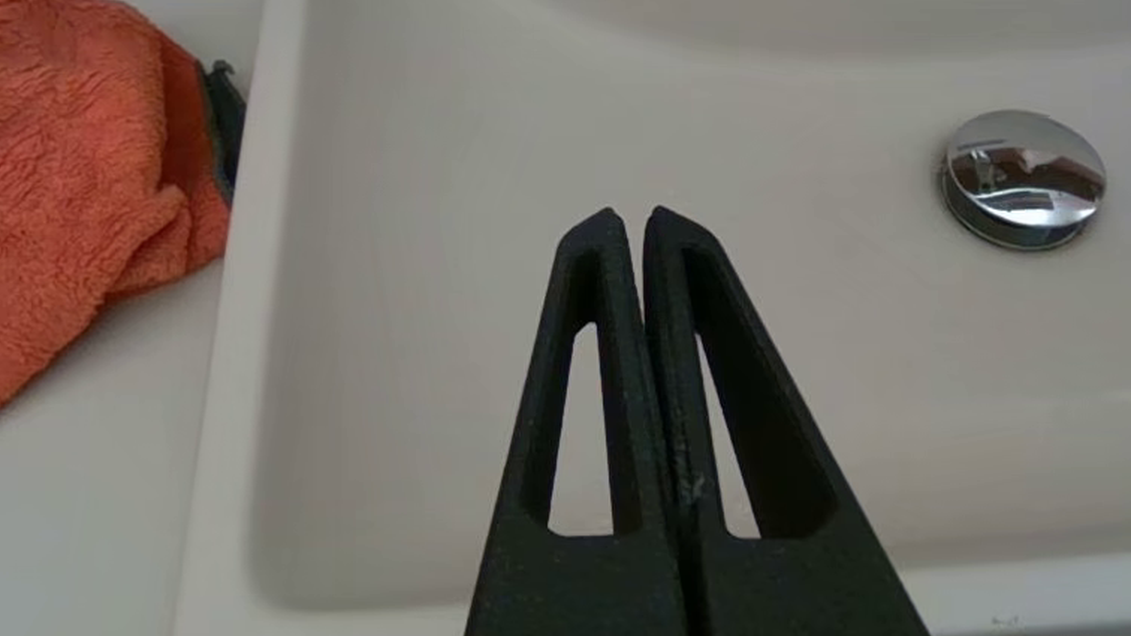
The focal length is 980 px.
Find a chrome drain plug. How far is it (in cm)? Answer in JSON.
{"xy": [1024, 178], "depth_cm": 41.9}
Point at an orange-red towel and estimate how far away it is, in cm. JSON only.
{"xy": [9, 196], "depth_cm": 29.7}
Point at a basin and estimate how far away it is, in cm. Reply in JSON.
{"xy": [639, 32], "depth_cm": 46.3}
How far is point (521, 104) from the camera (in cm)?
43.2
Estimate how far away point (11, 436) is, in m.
0.31
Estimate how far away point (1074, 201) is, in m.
0.41
